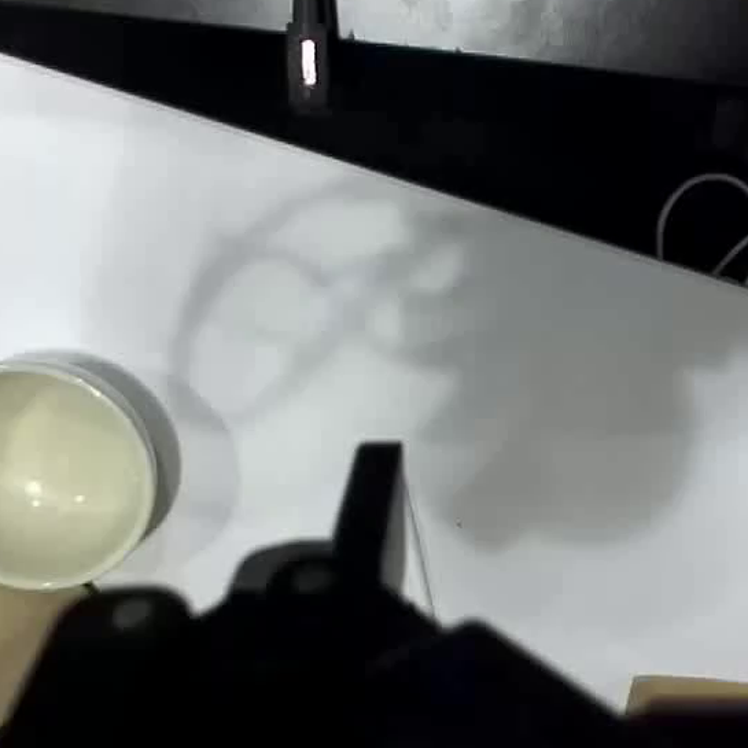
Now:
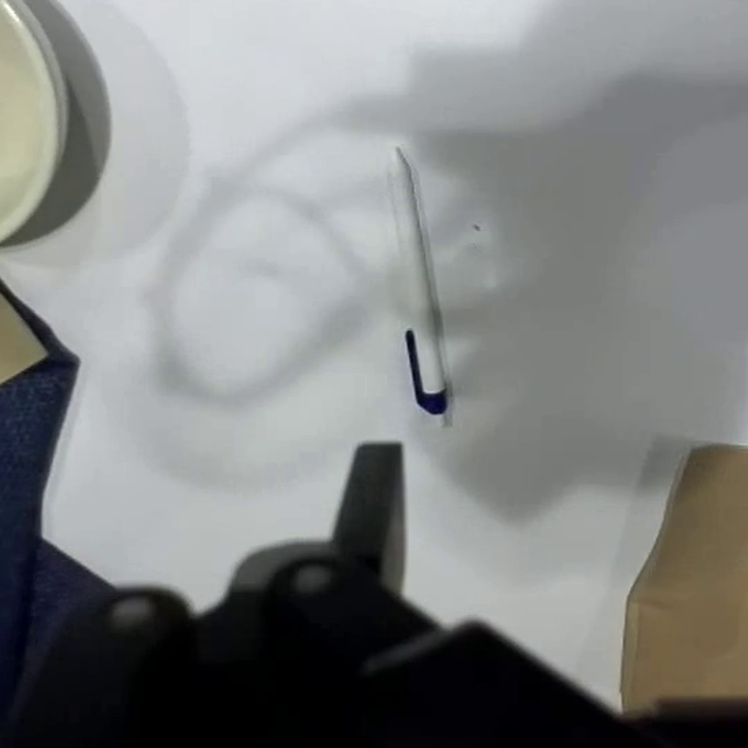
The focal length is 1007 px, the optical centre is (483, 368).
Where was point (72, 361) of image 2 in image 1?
hidden
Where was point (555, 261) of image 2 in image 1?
[521, 541]
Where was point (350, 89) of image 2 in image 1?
[360, 429]
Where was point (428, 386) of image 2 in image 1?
hidden
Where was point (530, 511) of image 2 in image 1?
hidden
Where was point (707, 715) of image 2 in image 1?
on the gripper
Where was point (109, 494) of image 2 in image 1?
hidden
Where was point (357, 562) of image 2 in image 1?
on the gripper
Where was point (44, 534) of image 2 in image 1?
out of view
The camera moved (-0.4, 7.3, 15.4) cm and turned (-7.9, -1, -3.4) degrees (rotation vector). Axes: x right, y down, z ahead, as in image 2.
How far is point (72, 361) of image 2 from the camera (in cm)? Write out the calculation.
In image 1: hidden, so can't triangulate
Depth ≈ 50.0 cm
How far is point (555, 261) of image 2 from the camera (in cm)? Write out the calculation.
In image 1: (521, 541)
Lens distortion: small
Corrected for the turn = (521, 541) rotated by (7.9, 1, 3.4) degrees = (532, 403)
Shift in y = 403 − 261 = 142 px
Pixels from centre = 403 − 368 = 35 px
Depth = (focal length × move down − pixels from centre × move ahead) ÷ shift = (1007 × 7.3 − 35 × 15.4) ÷ 142 = (7351.1 − 539) ÷ 142 = 6812.1 ÷ 142 = 48.0 cm
